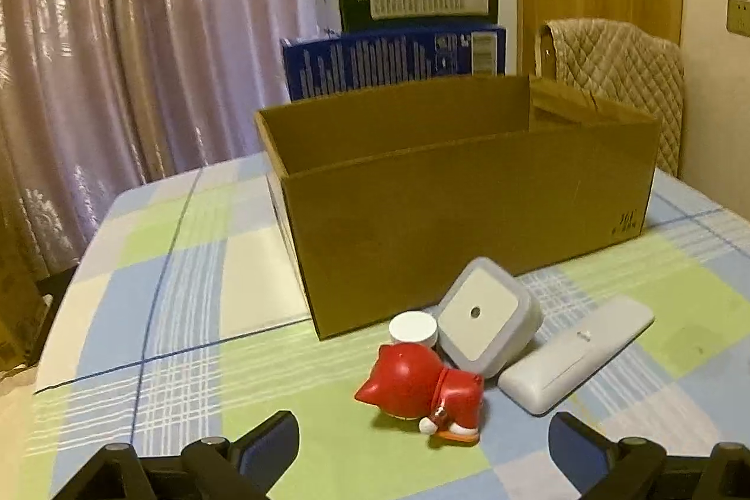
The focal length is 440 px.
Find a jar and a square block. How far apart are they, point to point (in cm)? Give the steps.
Jar: at (414, 329), depth ~ 28.0 cm
Square block: at (486, 319), depth ~ 27.1 cm
Offset across the image ~ 4.5 cm
Depth offset = 28.0 - 27.1 = 0.9 cm
Distance = sqrt(offset across the image**2 + depth offset**2) = sqrt(4.5**2 + 0.9**2) = 4.6 cm
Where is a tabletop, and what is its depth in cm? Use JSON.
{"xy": [158, 265], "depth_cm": 41.6}
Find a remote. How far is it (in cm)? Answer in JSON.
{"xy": [577, 361], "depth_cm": 27.0}
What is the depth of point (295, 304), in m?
0.357
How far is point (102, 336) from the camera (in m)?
0.329
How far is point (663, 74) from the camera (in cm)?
77.9
